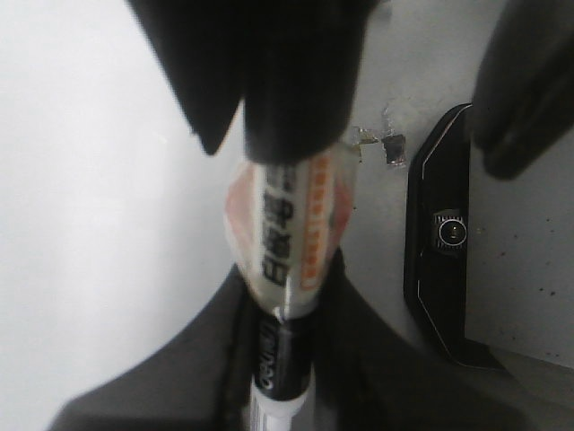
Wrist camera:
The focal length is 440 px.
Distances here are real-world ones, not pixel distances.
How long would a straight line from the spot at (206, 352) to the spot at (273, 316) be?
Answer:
A string stretched from the spot at (206, 352) to the spot at (273, 316) would measure 2.9 centimeters.
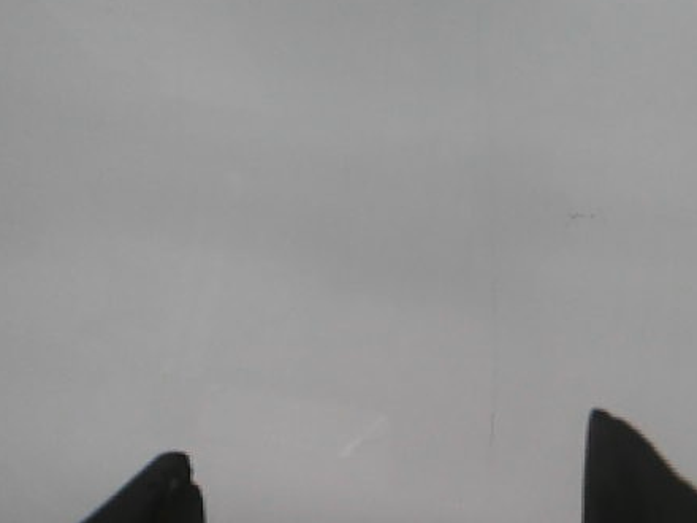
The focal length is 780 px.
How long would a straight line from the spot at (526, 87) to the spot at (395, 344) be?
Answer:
A string stretched from the spot at (526, 87) to the spot at (395, 344) would measure 11.4 centimeters.
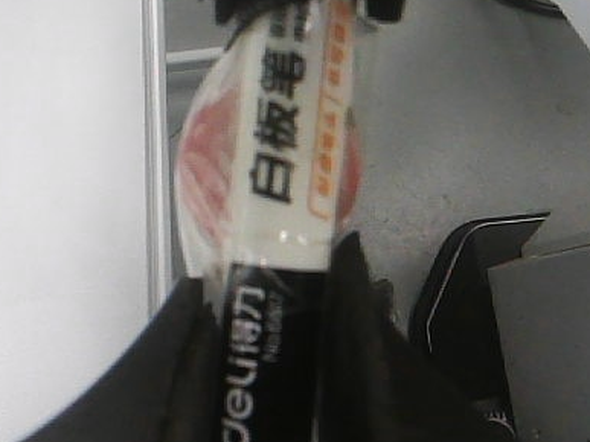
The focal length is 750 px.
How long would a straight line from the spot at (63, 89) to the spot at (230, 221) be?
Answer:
A string stretched from the spot at (63, 89) to the spot at (230, 221) would measure 30.2 centimeters.
